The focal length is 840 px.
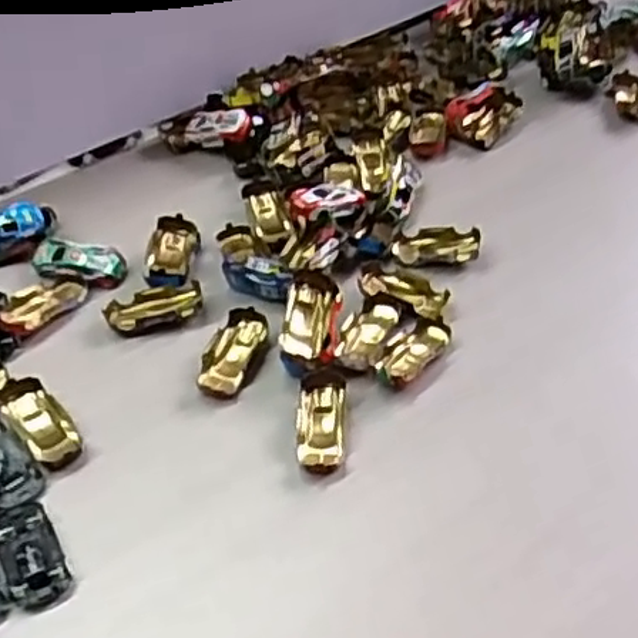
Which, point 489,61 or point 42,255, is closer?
point 42,255

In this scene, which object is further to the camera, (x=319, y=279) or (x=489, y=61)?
(x=489, y=61)

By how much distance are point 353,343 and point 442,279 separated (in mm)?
88

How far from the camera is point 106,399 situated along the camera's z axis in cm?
53.6

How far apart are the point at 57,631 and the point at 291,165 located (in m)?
0.380

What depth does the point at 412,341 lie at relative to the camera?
547 millimetres

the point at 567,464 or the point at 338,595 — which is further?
the point at 567,464

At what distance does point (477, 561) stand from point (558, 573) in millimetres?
43

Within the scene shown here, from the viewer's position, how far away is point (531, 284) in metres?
0.601

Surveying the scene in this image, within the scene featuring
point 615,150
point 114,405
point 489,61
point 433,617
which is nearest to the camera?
point 433,617

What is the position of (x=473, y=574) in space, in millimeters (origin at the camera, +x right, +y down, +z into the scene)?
(81, 134, 426)

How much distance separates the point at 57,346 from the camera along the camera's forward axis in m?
0.571

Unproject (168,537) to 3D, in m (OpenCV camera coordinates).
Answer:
(-0.081, 0.119, 0.460)

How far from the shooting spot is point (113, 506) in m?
0.477

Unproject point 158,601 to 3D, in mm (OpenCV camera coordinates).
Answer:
(-82, 146, 435)

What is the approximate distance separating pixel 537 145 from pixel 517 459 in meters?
0.320

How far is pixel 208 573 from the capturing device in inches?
17.46

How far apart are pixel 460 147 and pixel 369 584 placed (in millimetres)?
397

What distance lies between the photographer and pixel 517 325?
570 millimetres

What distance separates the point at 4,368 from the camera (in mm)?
549

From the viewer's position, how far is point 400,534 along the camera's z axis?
17.69 inches

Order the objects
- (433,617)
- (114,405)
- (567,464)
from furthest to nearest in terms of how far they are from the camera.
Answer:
(114,405), (567,464), (433,617)

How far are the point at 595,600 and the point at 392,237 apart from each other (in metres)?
0.303
